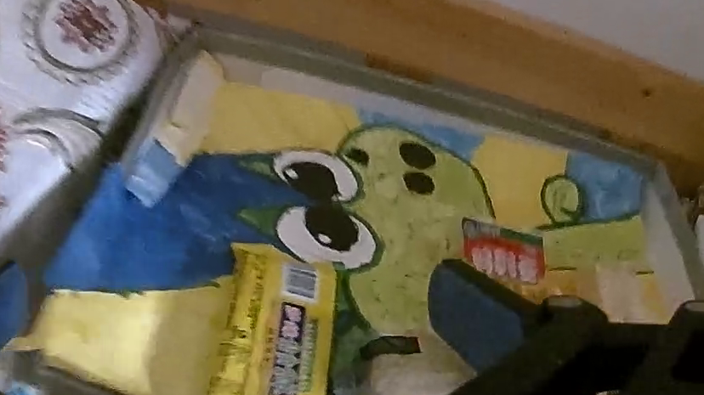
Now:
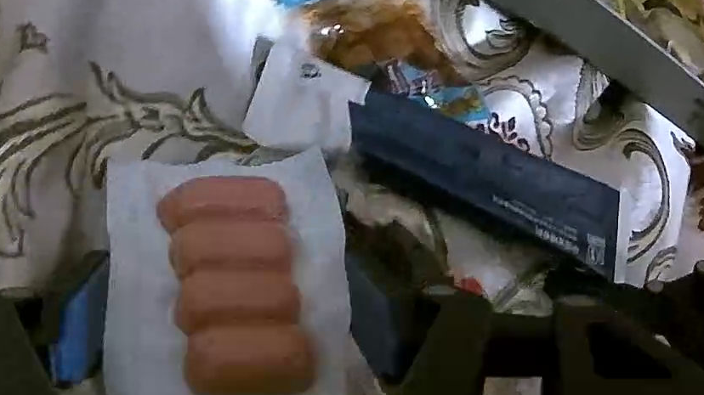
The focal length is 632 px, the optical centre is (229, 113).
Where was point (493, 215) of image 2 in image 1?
out of view
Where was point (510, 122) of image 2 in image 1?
out of view
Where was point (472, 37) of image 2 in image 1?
out of view
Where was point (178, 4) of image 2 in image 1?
out of view
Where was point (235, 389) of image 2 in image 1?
out of view
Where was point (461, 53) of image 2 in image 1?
out of view
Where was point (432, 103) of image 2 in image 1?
out of view
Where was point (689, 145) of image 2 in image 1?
out of view
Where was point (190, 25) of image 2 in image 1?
out of view
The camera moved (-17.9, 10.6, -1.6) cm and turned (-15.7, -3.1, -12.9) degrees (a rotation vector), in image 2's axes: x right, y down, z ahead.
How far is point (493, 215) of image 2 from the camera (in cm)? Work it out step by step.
In image 1: out of view, so can't triangulate
Depth ≈ 22.2 cm
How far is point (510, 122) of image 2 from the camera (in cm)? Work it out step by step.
In image 1: out of view, so can't triangulate
Depth ≈ 26.8 cm
